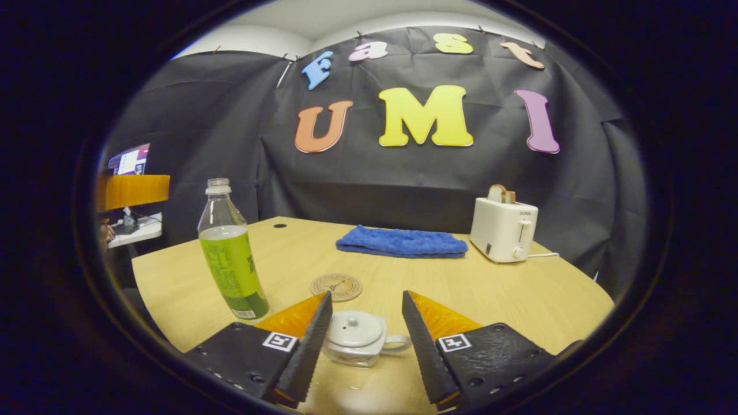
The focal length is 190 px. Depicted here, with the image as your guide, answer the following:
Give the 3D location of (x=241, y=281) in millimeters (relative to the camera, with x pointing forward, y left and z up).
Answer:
(166, 133, -69)

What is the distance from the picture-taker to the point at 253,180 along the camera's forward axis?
2.978 ft

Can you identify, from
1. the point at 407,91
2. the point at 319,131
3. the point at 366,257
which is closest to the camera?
the point at 366,257

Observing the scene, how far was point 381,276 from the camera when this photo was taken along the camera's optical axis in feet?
1.157

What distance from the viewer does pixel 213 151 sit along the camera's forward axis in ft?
2.252

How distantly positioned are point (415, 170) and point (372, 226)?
11.28 inches

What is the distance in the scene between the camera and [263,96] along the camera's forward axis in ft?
2.495

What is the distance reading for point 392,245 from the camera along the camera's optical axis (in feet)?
1.604

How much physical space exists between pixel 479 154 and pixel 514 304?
1.698 feet

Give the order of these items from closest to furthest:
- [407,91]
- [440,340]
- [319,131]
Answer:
[440,340], [407,91], [319,131]

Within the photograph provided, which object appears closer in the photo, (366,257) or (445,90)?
(366,257)

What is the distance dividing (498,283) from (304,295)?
13.94 inches

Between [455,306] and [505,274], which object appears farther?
[505,274]

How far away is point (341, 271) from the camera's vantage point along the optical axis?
371 millimetres

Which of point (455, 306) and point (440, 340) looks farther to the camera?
point (455, 306)

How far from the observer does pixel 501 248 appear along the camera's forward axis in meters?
0.352

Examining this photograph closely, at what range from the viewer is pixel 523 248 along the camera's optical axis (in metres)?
0.325

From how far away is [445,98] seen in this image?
50.2 centimetres

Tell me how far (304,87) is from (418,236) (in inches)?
42.94

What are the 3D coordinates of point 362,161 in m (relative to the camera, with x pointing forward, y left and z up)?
(0.695, 0.006, 0.277)

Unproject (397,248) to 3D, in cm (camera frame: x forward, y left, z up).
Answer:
(47.2, -8.3, -6.7)

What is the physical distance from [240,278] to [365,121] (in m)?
0.749

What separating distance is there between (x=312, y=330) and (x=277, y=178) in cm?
98.7
